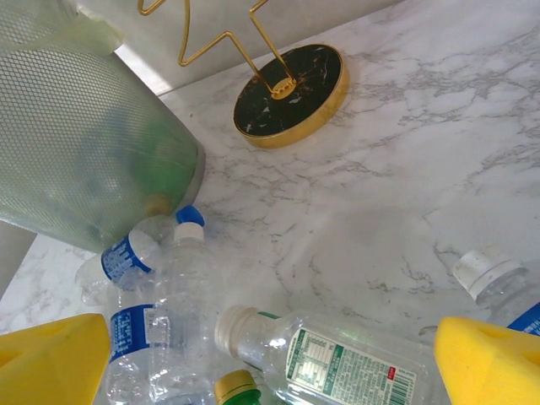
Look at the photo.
[request] When the gripper slides sideways to push the labelled bottle located at column 498, row 282, which side of the gripper leads, right or left, from the camera's view?
[reply] right
[request] If the green bottle located at column 234, row 388 were in the middle of the frame, which direction, right or left, would the camera turn to put the labelled bottle located at column 498, row 282 there instead?
[reply] right
